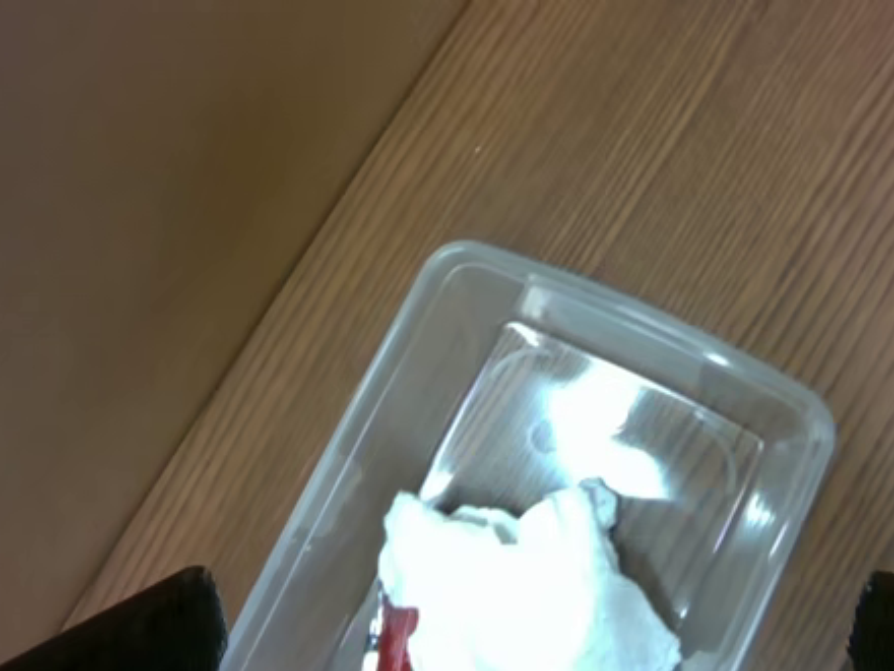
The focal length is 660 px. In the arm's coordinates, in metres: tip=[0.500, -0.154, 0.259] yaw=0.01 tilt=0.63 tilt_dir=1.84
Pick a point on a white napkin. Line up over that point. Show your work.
White napkin: at (543, 643)
Spot straight below the gripper: (631, 517)
Offset right in the picture ≈ -0.041 m
Offset up in the picture ≈ -0.058 m
Picture right, in the arm's axes = (cos(yaw), sin(yaw)) = (cos(0.01), sin(0.01)) = (1.000, 0.010)
Picture up, in the arm's axes = (-sin(yaw), cos(yaw)) = (-0.010, 1.000)
Move = offset right · picture right + offset up · picture up = -0.041 · (1.000, 0.010) + (-0.058) · (-0.010, 1.000) = (-0.040, -0.058) m
New position = tip + move = (0.500, -0.154) + (-0.040, -0.058) = (0.460, -0.212) m
Length of the move = √((-0.040)² + (-0.058)²) = 0.070 m
Lined up already (within 0.02 m)? 0.070 ≥ 0.02, so no
